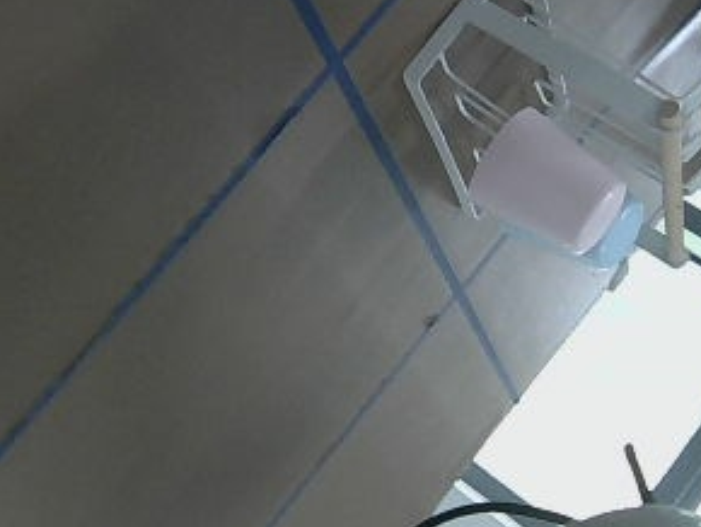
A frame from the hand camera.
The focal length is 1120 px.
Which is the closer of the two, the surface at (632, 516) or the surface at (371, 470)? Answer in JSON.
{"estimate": "surface at (632, 516)"}
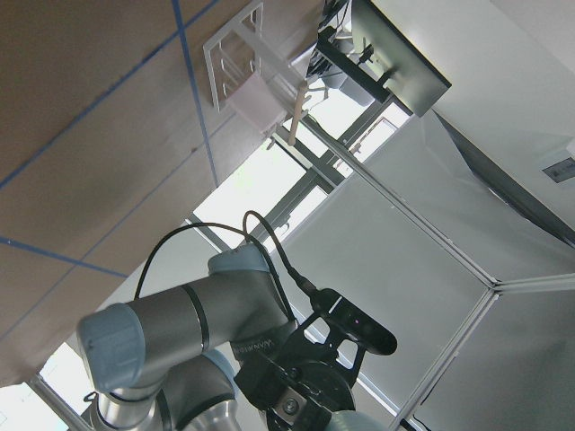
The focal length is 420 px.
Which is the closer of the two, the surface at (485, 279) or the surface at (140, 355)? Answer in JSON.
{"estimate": "surface at (140, 355)"}
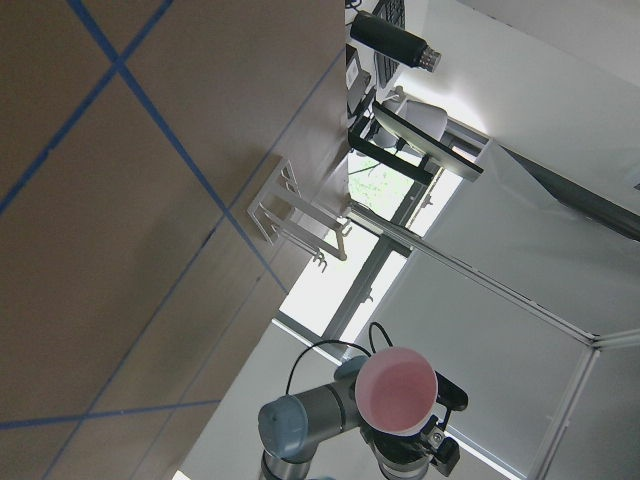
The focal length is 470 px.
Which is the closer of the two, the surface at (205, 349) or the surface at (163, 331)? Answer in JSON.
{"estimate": "surface at (163, 331)"}
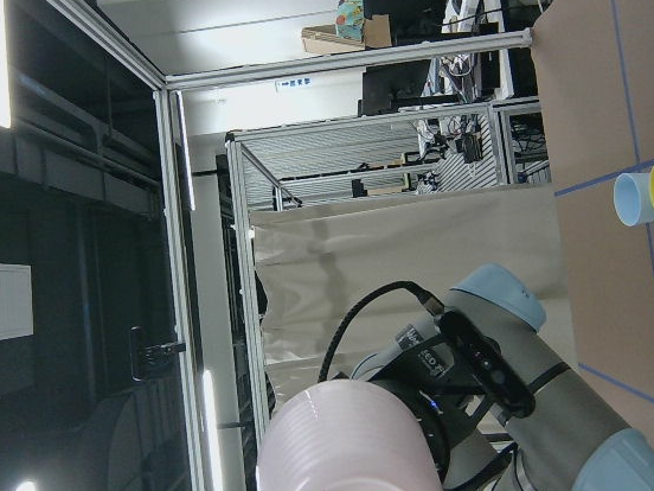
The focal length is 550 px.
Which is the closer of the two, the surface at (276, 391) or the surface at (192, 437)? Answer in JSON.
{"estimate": "surface at (192, 437)"}
